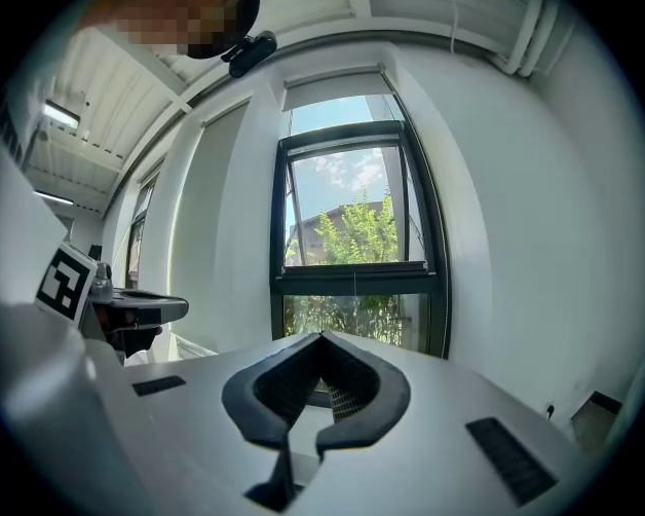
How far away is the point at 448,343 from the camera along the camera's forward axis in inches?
18.58

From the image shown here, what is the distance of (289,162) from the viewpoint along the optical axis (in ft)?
2.843

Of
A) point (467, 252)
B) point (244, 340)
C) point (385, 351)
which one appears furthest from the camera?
point (244, 340)

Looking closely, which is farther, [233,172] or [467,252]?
[233,172]

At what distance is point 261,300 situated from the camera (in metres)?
0.626

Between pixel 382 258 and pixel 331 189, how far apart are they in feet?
1.666

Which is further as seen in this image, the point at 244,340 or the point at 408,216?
the point at 408,216

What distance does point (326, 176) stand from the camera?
87.3 centimetres

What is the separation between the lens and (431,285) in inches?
21.93

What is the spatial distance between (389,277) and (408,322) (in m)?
0.346

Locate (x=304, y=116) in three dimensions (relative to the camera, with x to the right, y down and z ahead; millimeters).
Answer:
(-138, -1079, 940)

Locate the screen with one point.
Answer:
(335,89)

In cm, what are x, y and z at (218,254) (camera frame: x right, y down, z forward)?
(-36.2, -1.2, 48.3)

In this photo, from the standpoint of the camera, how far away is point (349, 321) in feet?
2.590

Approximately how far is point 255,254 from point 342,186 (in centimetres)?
62.5

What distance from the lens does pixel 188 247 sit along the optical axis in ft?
2.677

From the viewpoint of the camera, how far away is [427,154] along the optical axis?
542 mm

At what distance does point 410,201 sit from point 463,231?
0.422 metres
